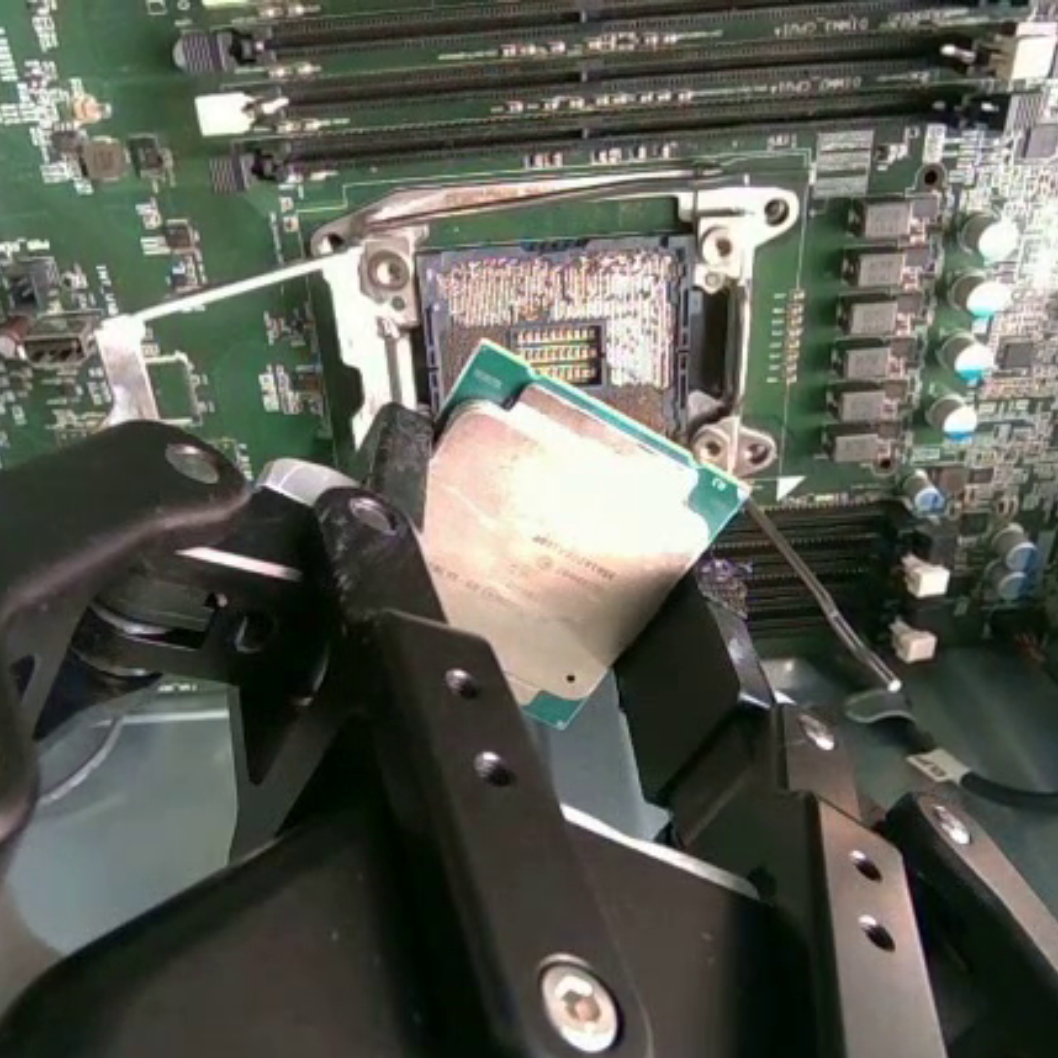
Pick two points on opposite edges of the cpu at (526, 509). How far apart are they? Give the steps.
True span ≈ 4.2 cm
Endpoints: (436, 435), (652, 612)
Apparent span = √((652 − 436)² + (612 − 435)²) = 279 px
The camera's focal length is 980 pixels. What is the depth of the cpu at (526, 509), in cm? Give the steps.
Distance = focal length × true span ÷ apparent span = 980 × 4.2 ÷ 279 = 14.8 cm
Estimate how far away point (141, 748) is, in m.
0.261
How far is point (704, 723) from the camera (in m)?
0.127
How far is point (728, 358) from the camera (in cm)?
22.0
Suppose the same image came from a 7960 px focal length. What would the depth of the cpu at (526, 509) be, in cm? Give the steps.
Distance = focal length × true span ÷ apparent span = 7960 × 4.2 ÷ 279 = 119.8 cm
